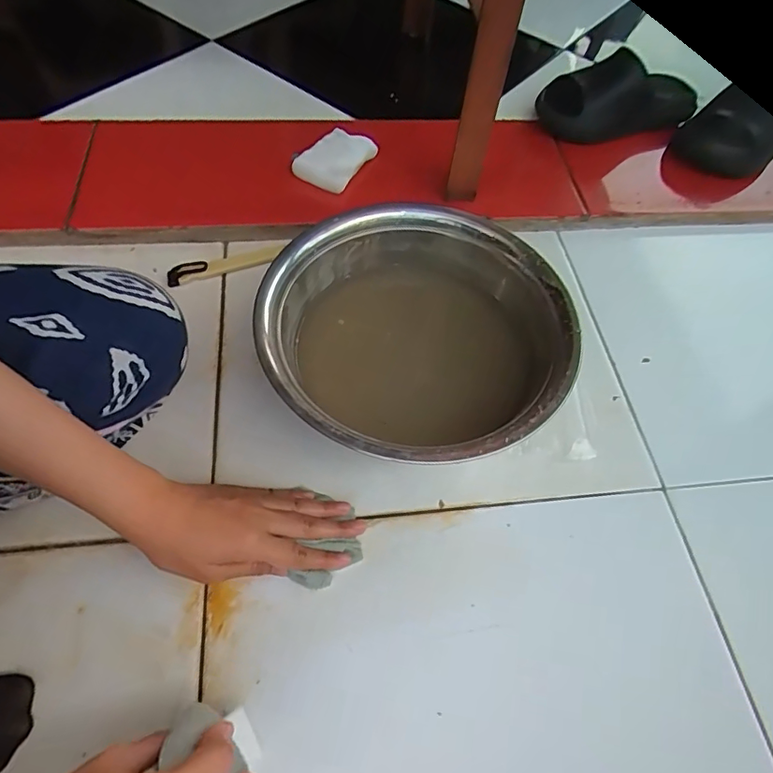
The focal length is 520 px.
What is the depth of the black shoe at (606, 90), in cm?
74.8
